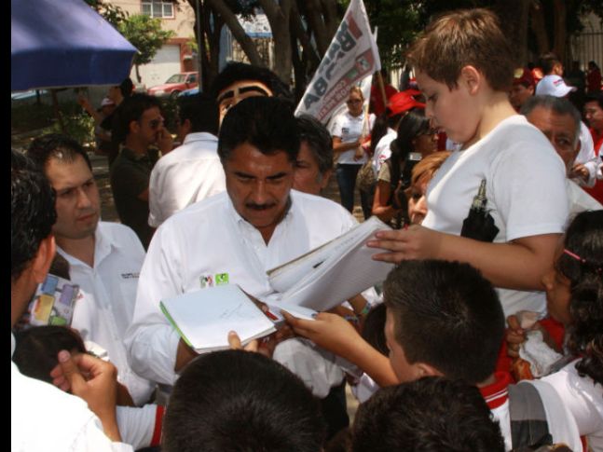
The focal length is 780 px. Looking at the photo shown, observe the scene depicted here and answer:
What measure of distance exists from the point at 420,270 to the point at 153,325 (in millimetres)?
856

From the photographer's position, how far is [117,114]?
5.98 meters

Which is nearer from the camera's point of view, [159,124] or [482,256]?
[482,256]

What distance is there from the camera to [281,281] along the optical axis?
231 cm

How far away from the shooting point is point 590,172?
5.92 metres

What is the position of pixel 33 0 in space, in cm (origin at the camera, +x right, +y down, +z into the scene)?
(-137, -115, 401)

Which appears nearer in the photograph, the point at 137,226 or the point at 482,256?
the point at 482,256

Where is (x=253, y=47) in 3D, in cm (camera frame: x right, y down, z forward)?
(-81, -304, 1337)

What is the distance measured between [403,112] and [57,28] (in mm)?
3838

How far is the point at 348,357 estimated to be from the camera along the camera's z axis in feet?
7.20

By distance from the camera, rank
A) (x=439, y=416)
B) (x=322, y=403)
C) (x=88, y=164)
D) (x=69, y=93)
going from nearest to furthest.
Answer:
(x=439, y=416)
(x=322, y=403)
(x=88, y=164)
(x=69, y=93)

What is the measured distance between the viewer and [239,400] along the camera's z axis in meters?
1.55

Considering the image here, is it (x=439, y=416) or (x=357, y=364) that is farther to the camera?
(x=357, y=364)

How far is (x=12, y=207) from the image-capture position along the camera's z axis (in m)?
1.51

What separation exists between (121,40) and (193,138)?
2.33 ft

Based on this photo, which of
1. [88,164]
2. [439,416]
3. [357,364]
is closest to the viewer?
[439,416]

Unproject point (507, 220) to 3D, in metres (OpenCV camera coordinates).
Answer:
(0.63, -0.02, 2.38)

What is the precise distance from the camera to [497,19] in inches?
106

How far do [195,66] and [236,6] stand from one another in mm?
35587

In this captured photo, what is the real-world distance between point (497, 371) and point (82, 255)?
5.51ft

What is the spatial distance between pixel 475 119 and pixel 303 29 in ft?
49.0

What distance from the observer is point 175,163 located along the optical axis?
4581 mm

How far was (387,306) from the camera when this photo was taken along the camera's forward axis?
2143 millimetres
